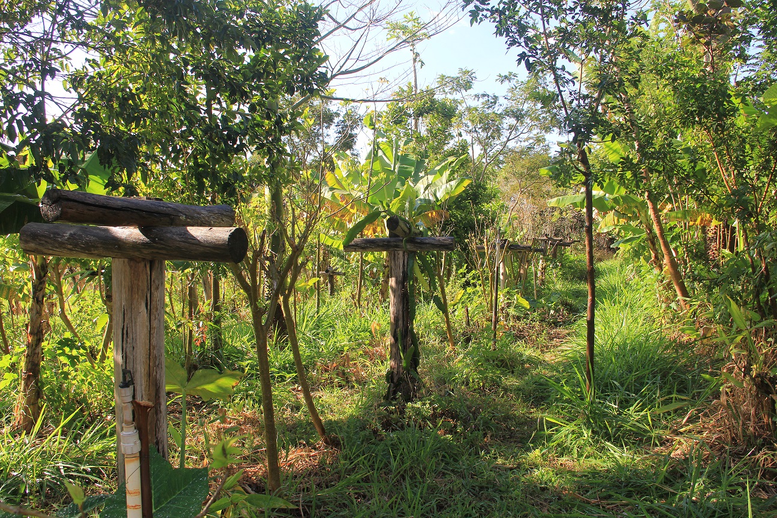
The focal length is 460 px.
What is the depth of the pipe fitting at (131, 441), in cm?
132.2
